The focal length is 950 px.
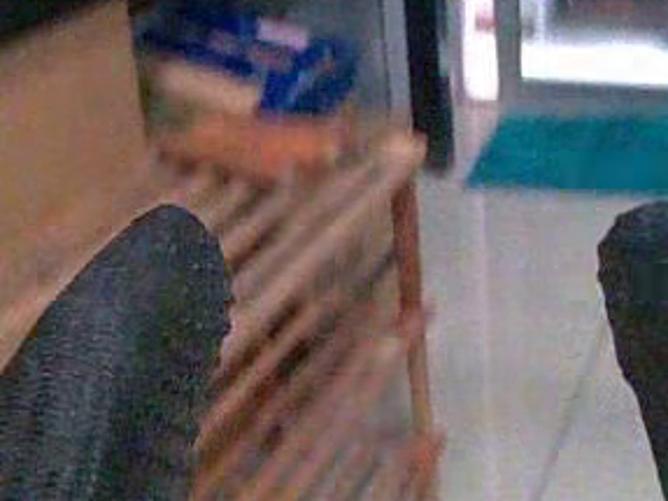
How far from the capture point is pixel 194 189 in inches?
33.10

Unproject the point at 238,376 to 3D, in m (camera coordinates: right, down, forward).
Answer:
(-0.091, 0.118, 0.899)

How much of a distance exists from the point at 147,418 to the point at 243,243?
689 millimetres

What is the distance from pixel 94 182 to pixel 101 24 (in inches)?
6.14

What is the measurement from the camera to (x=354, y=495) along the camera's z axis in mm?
1088

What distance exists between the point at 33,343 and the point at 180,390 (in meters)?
0.013

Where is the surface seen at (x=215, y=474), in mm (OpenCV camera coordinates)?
(-99, 184, 791)

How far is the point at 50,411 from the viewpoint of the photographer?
0.225ft

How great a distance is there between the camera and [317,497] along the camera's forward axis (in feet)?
3.466

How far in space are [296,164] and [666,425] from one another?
29.42 inches

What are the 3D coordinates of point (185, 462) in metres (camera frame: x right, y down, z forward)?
(-0.013, 0.019, 0.085)

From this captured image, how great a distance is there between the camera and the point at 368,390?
0.882 m

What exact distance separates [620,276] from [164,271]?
0.151 ft

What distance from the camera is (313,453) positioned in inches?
32.12

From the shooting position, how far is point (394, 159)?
0.844 meters

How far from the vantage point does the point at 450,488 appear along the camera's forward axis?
3.653 ft

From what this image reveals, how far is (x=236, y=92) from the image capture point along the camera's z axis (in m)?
1.020

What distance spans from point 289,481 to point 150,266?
0.731 metres
